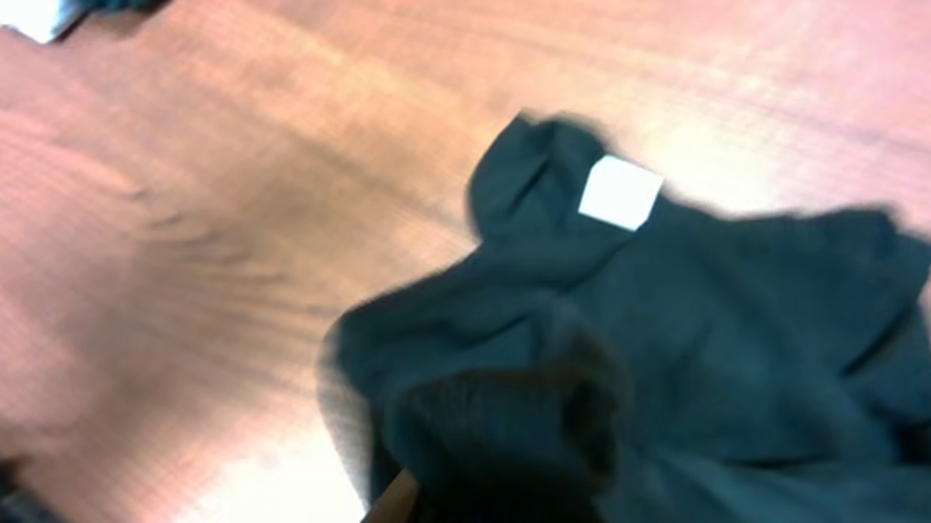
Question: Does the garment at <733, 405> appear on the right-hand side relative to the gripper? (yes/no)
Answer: Yes.

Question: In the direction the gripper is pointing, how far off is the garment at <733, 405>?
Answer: 160 millimetres.

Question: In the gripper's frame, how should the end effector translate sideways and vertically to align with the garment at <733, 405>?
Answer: Right: 136 millimetres, down: 109 millimetres.

